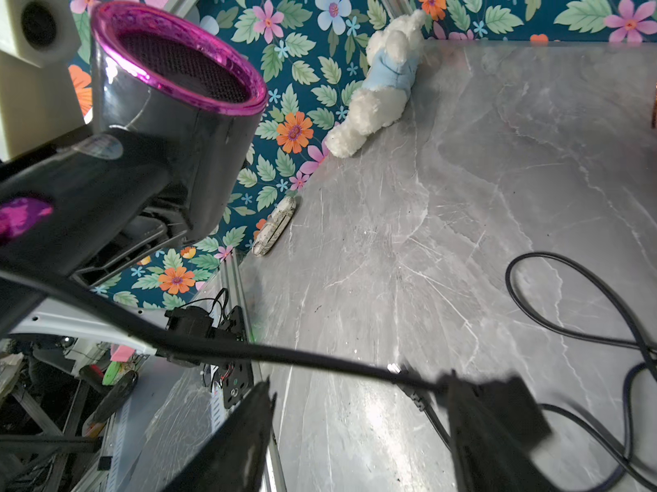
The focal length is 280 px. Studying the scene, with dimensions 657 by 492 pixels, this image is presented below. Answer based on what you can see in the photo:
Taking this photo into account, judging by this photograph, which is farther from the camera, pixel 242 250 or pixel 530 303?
pixel 242 250

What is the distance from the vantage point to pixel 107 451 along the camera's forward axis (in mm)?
795

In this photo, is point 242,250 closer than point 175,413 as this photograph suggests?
No

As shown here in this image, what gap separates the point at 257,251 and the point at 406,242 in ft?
1.270

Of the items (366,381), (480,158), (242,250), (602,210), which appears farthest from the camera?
(242,250)

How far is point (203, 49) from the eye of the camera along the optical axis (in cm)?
15.4

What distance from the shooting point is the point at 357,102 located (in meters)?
0.465

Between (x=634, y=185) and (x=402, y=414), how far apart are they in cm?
34.0

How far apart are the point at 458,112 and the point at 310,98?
0.383m

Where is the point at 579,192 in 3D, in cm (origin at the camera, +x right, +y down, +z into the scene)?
(28.6, -5.7, 29.1)

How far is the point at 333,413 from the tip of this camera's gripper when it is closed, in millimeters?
335

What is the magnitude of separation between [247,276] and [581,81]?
2.368ft

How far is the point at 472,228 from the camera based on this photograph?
0.362 metres

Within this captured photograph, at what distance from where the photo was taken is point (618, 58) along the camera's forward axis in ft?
1.053

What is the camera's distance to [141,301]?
32.95 inches

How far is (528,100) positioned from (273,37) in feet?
1.742

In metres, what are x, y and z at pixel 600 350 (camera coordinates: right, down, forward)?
(0.243, 0.088, 0.229)

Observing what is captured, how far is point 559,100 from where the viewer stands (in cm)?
35.2

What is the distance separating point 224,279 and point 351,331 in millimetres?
491

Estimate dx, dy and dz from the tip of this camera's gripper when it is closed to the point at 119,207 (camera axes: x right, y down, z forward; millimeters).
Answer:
(-92, -63, 22)

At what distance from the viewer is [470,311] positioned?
0.319m

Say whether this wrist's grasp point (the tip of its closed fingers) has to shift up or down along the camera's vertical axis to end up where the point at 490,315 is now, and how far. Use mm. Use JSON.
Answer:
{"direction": "down", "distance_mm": 25}

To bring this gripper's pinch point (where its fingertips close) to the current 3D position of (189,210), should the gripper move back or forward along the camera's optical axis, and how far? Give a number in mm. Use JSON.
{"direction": "forward", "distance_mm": 64}

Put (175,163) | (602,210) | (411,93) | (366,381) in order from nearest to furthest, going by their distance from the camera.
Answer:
(175,163), (602,210), (366,381), (411,93)

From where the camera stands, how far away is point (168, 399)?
2.307 ft

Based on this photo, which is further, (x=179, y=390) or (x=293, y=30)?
(x=179, y=390)

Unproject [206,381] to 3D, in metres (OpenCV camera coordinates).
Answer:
(-0.260, 0.273, 0.626)
